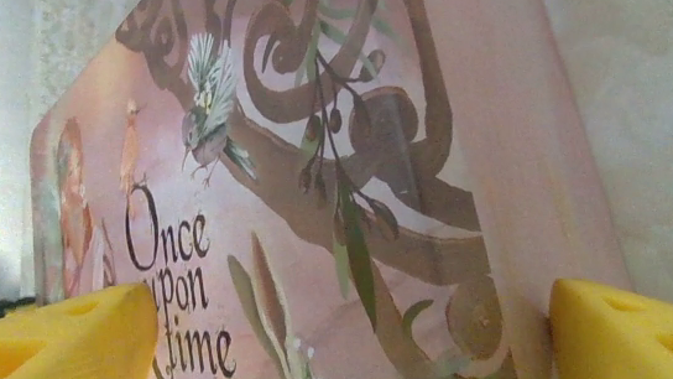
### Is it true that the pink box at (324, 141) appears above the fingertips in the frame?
yes

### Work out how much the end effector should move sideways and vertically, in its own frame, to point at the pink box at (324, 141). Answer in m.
0.005 m left / 0.028 m up

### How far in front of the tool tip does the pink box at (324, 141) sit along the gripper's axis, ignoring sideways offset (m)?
approx. 0.014 m

